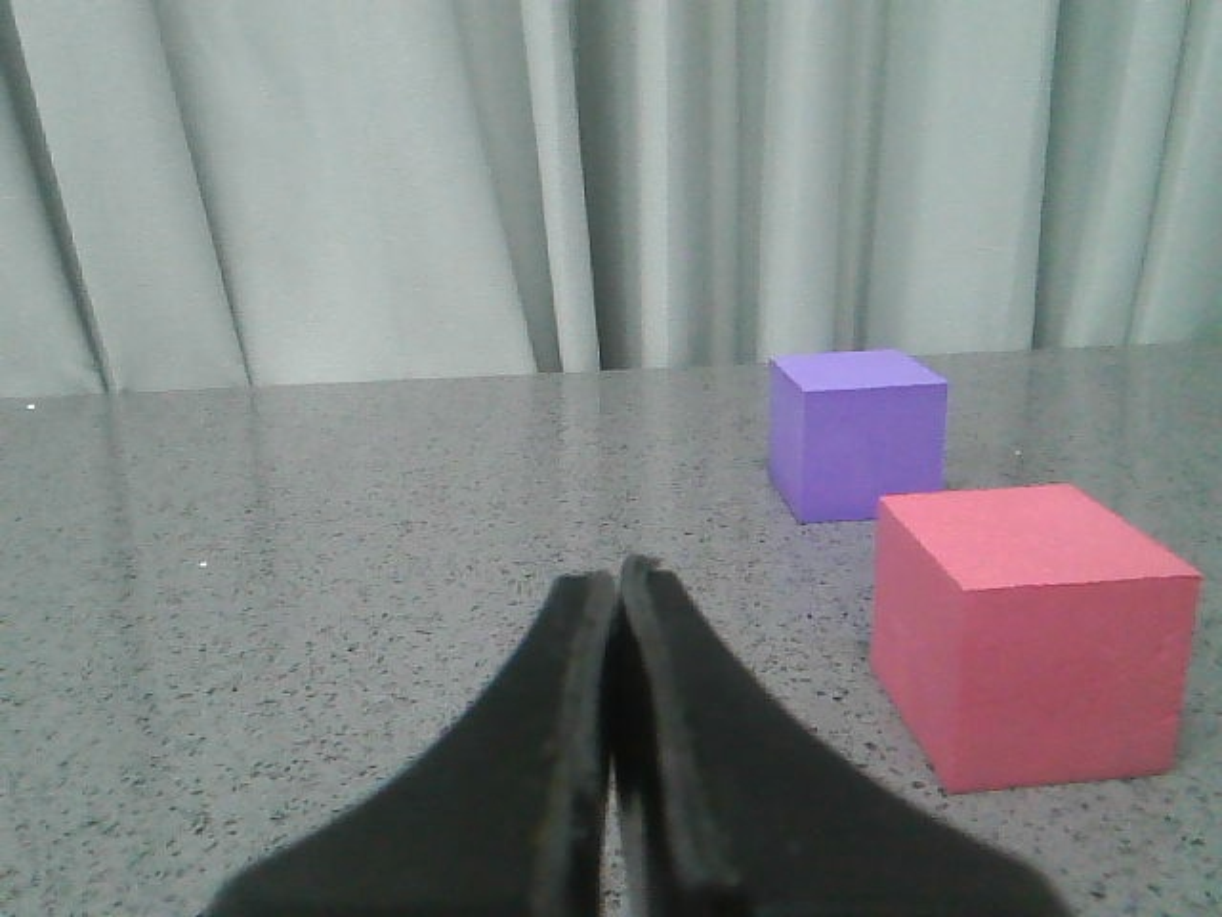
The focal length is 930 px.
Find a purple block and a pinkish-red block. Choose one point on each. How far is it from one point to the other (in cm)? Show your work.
Purple block: pixel (858, 432), depth ≈ 39.1 cm
Pinkish-red block: pixel (1030, 631), depth ≈ 23.0 cm
Gap across the image ≈ 4.5 cm
Depth gap = 39.1 - 23.0 = 16.1 cm
Distance = sqrt(gap across the image^2 + depth gap^2) = sqrt(4.5^2 + 16.1^2) = 16.7 cm
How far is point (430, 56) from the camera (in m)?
0.592
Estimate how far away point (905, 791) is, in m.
0.243
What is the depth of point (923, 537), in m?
0.254
